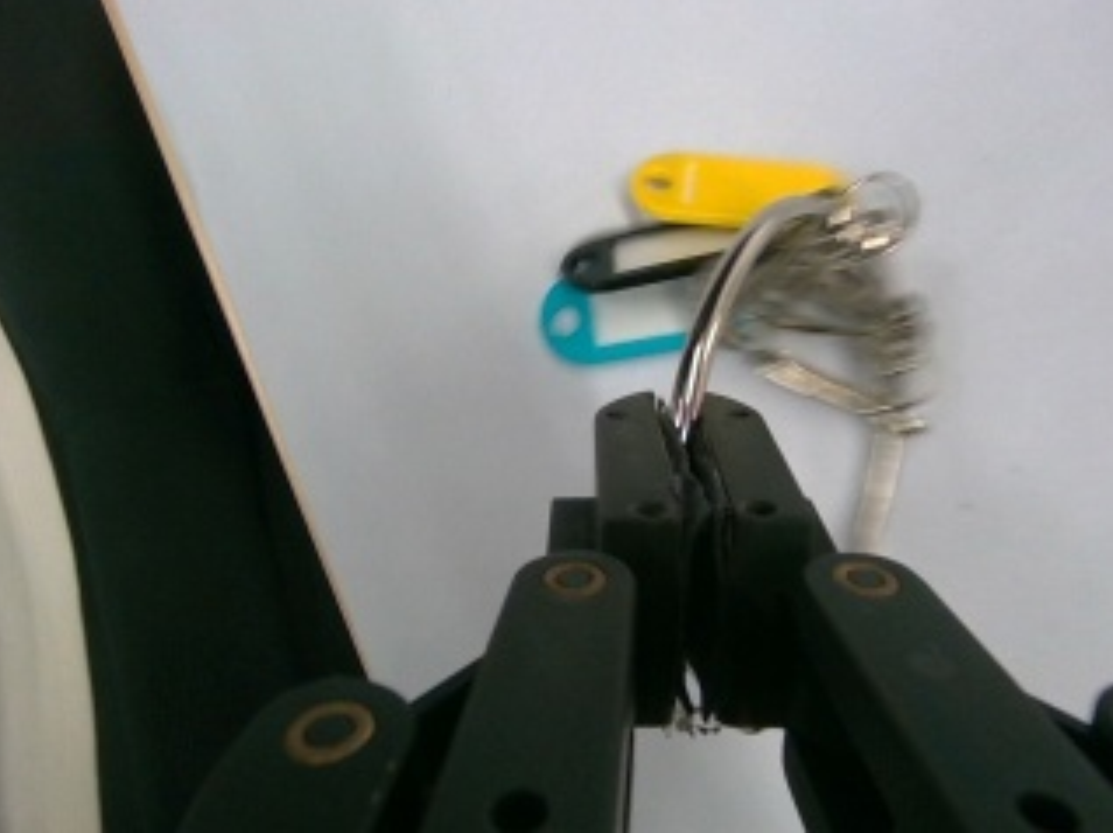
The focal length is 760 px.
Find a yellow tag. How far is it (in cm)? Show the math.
Pixel: (705, 190)
Endpoints: (631, 190), (817, 190)
Size in pixels = 817 − 631 = 186 px
Real size ≈ 4.1 cm
Distance from the camera = focal length × real size / size in pixels = 760 × 4.1 / 186 = 16.8 cm
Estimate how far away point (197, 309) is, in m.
0.22
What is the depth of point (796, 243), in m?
0.16
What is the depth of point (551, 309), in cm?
17.8
